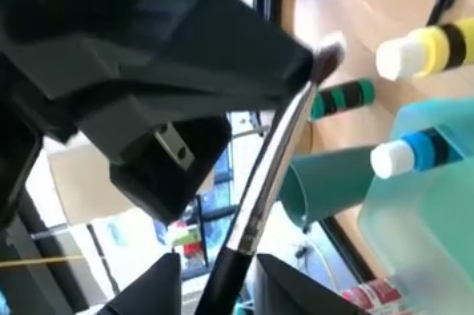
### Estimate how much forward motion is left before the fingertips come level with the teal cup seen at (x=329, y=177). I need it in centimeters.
35.7 cm

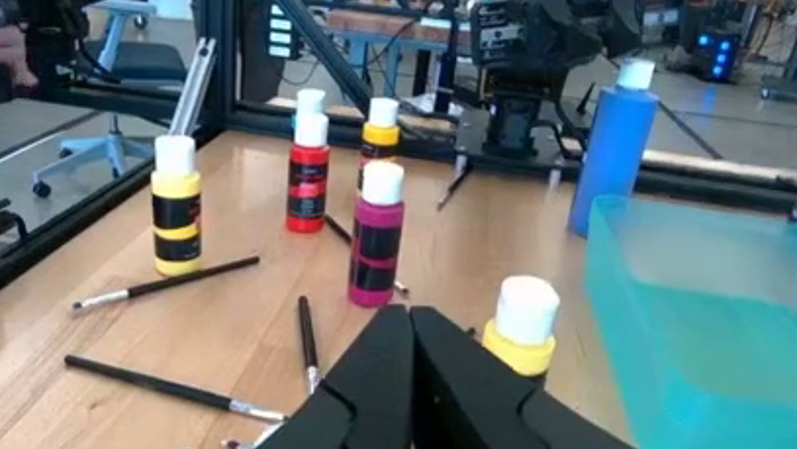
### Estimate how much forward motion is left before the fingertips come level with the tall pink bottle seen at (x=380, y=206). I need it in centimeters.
30.7 cm

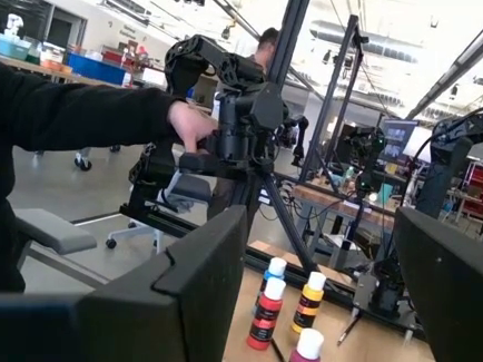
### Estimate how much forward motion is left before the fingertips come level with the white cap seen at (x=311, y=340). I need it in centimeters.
21.2 cm

